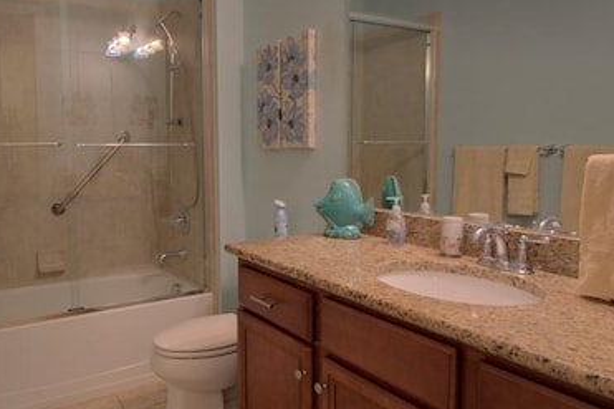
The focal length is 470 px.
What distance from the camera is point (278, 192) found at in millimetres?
2382

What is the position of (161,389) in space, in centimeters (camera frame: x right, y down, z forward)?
(-77, 97, 238)

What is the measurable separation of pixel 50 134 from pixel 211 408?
1796 millimetres

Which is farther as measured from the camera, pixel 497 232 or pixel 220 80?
pixel 220 80

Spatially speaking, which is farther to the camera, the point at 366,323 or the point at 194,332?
the point at 194,332

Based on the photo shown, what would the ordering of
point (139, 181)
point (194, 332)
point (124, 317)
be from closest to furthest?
point (194, 332), point (124, 317), point (139, 181)

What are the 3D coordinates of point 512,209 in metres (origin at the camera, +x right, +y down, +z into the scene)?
(0.59, 0.02, 1.48)

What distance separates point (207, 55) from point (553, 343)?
2.18 meters

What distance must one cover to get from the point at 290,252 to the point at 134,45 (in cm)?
199

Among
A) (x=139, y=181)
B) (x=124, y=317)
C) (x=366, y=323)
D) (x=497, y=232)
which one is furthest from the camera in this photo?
(x=139, y=181)

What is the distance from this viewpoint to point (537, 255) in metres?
1.39

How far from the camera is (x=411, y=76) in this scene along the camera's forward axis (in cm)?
173

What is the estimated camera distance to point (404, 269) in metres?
1.47

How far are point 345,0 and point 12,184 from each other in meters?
2.10

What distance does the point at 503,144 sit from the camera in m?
1.48

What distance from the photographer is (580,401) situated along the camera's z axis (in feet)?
2.58

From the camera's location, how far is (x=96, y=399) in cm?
224

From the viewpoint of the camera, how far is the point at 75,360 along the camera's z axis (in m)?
2.22

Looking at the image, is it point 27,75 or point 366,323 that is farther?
point 27,75

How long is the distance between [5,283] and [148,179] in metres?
1.03

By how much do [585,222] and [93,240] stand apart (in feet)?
8.40

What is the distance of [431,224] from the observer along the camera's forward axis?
5.52ft

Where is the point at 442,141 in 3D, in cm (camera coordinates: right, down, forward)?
(44, -21, 164)
